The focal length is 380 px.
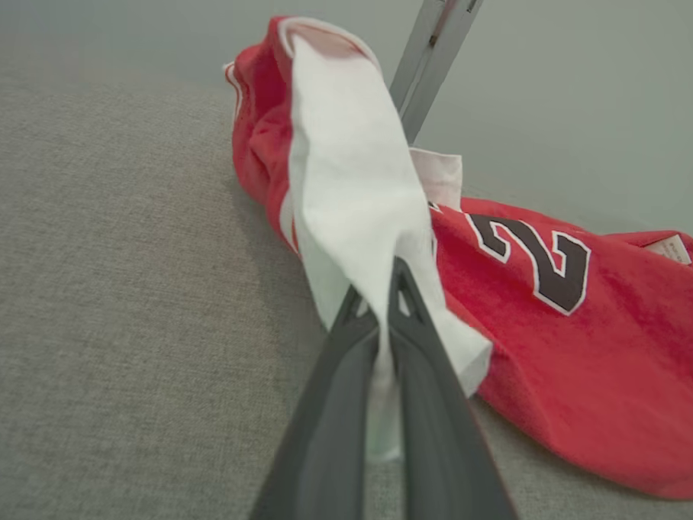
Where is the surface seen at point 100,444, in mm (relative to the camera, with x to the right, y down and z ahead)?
(-81, 61, 126)

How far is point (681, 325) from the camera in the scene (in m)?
0.205

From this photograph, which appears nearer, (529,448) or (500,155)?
(529,448)

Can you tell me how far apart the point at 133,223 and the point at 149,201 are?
0.019 m

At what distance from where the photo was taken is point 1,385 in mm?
128

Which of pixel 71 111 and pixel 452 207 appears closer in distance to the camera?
pixel 452 207

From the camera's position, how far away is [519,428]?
0.571 feet

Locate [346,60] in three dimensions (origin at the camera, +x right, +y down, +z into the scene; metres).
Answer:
(0.000, -0.060, 0.110)

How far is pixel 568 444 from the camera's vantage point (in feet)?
0.535

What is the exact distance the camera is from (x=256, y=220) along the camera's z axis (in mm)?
214

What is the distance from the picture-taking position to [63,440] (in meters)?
0.124

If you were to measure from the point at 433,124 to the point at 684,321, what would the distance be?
20.78 inches

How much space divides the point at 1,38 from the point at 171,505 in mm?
357

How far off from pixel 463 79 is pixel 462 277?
0.530 m

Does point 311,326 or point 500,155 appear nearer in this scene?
point 311,326

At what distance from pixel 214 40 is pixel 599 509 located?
68.4 cm

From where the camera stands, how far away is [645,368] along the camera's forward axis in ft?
0.671

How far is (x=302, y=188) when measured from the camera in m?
0.093

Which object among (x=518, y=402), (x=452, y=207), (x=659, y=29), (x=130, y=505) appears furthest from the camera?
(x=659, y=29)

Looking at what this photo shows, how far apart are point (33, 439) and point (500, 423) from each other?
18.2 centimetres

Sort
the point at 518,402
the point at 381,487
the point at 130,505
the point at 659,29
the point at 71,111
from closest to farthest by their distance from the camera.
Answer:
the point at 130,505 → the point at 381,487 → the point at 518,402 → the point at 71,111 → the point at 659,29

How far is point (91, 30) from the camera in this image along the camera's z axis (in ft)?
1.819

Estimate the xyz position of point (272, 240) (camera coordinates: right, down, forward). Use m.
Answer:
(-0.040, -0.011, 0.206)
